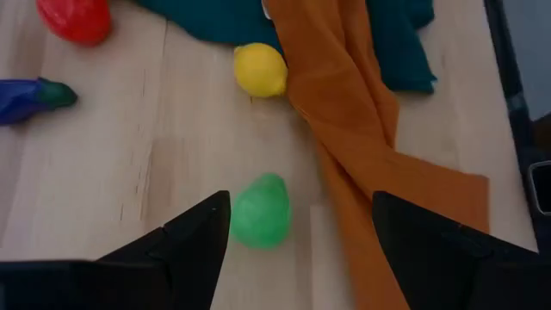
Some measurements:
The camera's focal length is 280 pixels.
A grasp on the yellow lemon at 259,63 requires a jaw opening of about 4.5cm.
